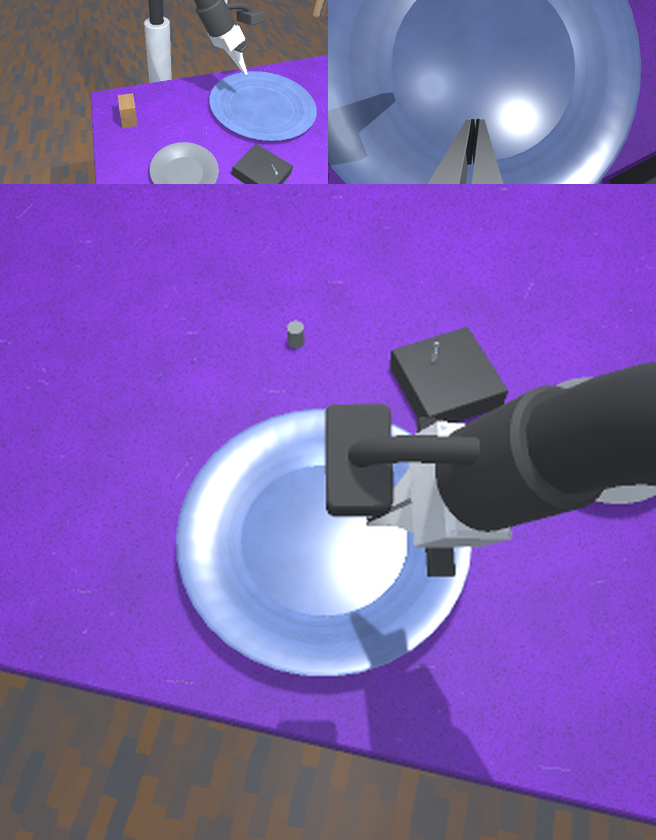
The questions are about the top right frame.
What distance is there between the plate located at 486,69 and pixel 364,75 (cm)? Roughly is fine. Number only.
9

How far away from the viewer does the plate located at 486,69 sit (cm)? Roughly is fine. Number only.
22

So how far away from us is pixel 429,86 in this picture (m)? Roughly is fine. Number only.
0.21

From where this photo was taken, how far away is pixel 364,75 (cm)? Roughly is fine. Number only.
19

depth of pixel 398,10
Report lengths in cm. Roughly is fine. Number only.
20

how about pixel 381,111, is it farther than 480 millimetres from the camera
No.

